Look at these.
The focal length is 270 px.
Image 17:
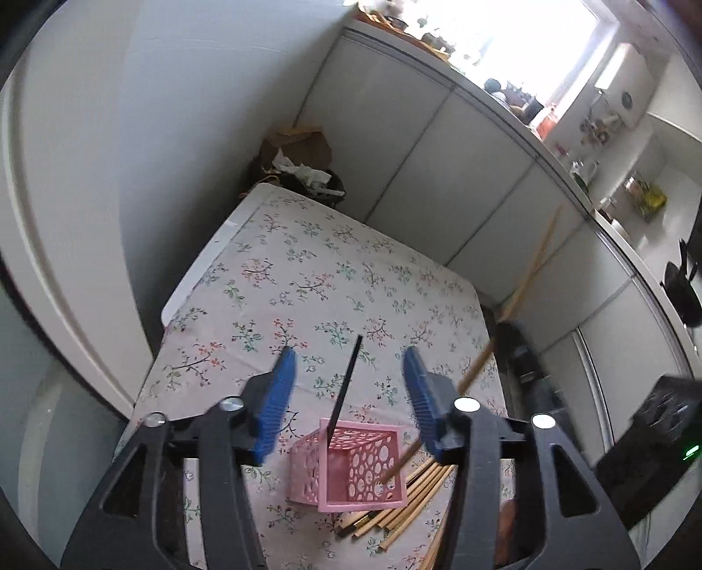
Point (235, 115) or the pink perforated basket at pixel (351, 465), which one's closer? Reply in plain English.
the pink perforated basket at pixel (351, 465)
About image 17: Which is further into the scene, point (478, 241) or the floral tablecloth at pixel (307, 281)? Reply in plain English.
It's point (478, 241).
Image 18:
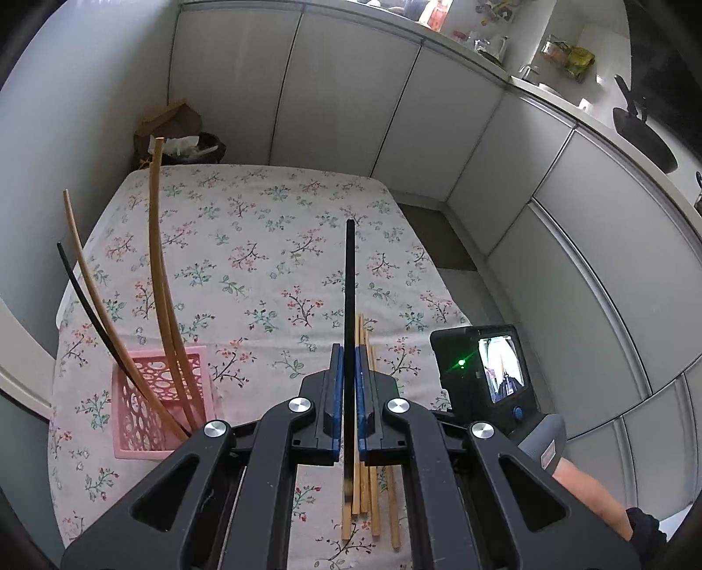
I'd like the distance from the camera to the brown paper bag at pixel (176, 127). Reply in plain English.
About 54.2 centimeters.
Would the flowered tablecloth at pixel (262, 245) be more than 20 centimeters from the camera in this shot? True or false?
True.
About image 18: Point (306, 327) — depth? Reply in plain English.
Looks like 31.4 centimeters.
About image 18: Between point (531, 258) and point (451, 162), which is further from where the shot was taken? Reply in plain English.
It's point (451, 162).
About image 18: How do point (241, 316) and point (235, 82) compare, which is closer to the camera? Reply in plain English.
It's point (241, 316).
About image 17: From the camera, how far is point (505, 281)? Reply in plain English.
113.1 centimeters.
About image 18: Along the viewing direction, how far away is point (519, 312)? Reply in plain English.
Looks like 79.5 centimeters.
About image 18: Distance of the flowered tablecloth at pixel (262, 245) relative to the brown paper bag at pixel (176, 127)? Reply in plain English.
That's roughly 56.1 centimeters.
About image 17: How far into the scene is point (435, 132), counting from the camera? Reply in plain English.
It's 75.8 centimeters away.
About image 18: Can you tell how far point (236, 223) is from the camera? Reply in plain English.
38.5 centimeters.
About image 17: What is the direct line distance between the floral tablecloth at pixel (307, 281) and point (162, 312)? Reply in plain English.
Just about 22.0 centimeters.
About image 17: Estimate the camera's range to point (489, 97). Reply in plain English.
Approximately 62.4 centimeters.
